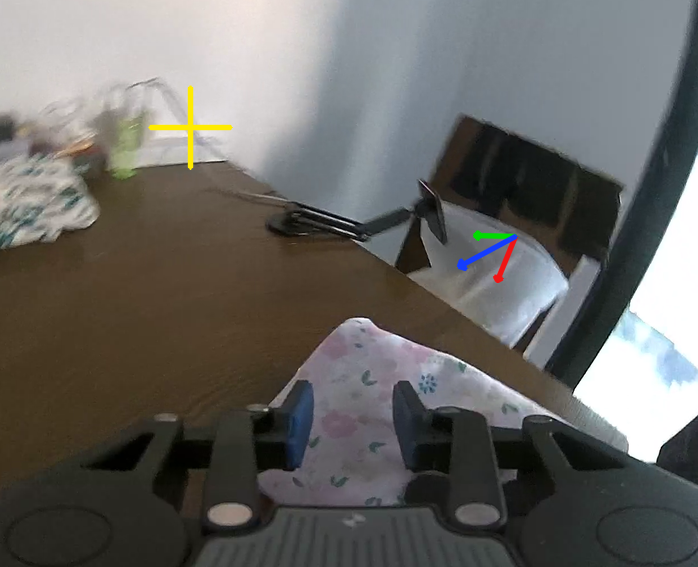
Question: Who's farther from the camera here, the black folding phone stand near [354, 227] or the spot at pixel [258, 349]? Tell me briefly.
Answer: The black folding phone stand near [354, 227], I'd say.

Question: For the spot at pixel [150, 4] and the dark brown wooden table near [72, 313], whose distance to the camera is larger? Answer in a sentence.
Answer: The farther one is the spot at pixel [150, 4].

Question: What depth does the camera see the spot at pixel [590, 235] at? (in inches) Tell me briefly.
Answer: Depth: 26.9 in.

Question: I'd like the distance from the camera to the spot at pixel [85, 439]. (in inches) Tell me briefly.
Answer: 7.8 in, roughly.

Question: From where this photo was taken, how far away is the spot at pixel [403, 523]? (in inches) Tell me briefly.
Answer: Maybe 2.2 in.

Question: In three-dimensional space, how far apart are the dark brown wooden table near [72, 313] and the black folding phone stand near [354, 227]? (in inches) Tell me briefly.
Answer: About 14.2 in, straight-line.

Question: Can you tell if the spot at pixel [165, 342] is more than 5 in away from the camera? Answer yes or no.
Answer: Yes

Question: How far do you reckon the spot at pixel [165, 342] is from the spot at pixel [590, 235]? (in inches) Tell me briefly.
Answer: Approximately 28.1 in.

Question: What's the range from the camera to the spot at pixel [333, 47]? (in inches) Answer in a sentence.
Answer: It's about 31.3 in away.

